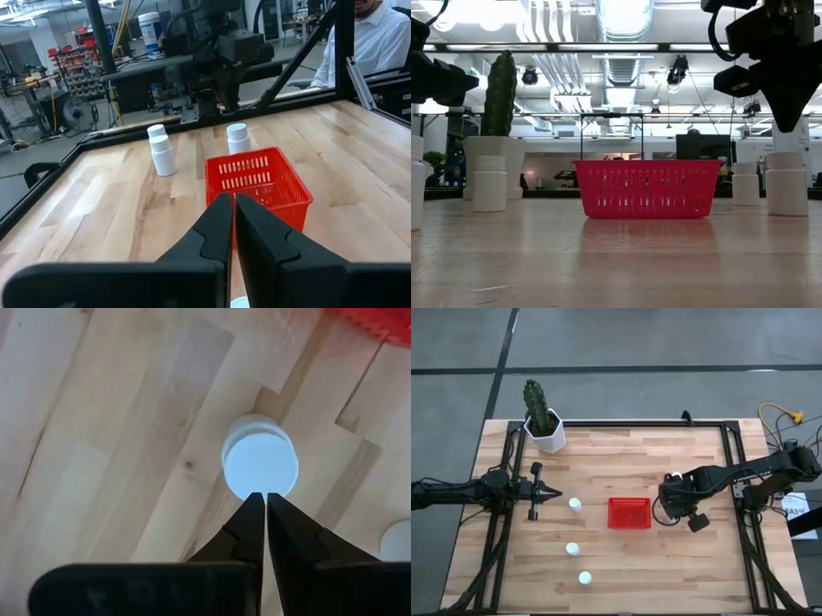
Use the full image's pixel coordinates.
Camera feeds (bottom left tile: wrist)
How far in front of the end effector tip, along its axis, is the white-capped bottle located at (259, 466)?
Something like 1.7 inches.
